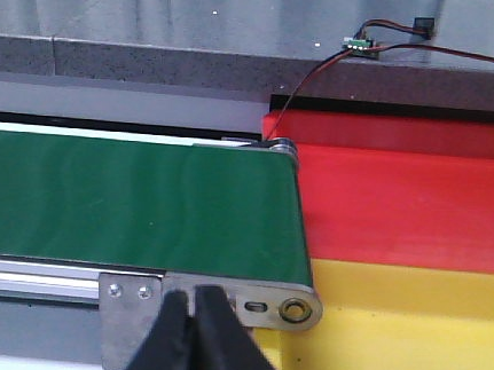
Quick one: lateral offset from the jaws to the green conveyor belt near column 206, row 210, in centimetres?
right: 0.6 centimeters
What is the projected distance from the fingertips to the green conveyor belt near column 206, row 210 along the approach direction, in centimetres?
21.8 centimeters
